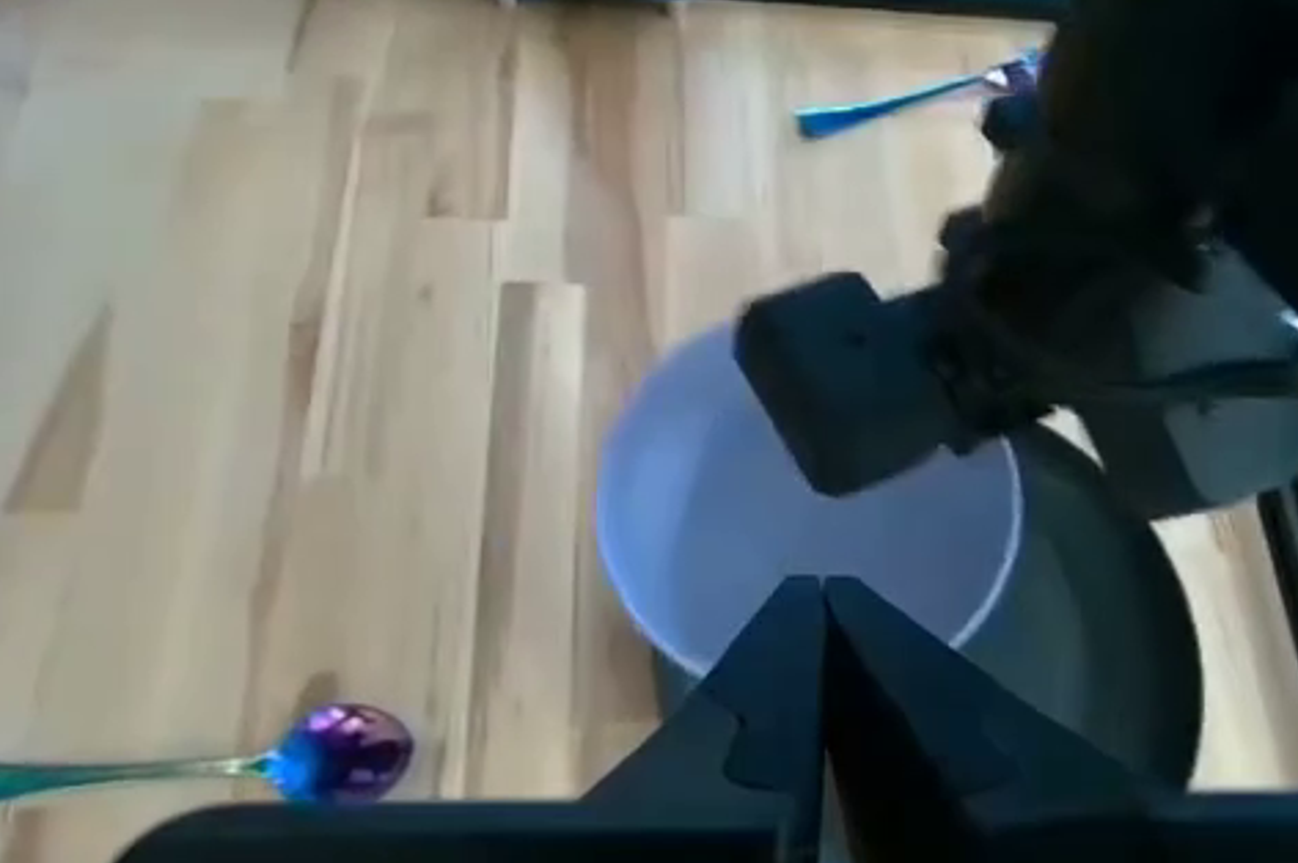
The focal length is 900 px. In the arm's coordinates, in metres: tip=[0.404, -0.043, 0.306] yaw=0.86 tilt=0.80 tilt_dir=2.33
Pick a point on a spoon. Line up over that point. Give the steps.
Spoon: at (339, 757)
Spot straight below the gripper: (690, 804)
Gap right in the image ≈ -0.149 m
Gap up in the image ≈ 0.015 m
Image right, in the arm's axes = (cos(yaw), sin(yaw)) = (cos(0.86), sin(0.86)) = (0.652, 0.758)
Image up, in the arm's axes = (-sin(yaw), cos(yaw)) = (-0.758, 0.652)
Move = gap right · image right + gap up · image up = -0.149 · (0.652, 0.758) + 0.015 · (-0.758, 0.652) = (-0.109, -0.103) m
Goal = tip + move = (0.404, -0.043) + (-0.109, -0.103) = (0.295, -0.146) m
Length of the move = √((-0.109)² + (-0.103)²) = 0.150 m
Lined up before the move (within 0.02 m)? 0.150 ≥ 0.02, so no
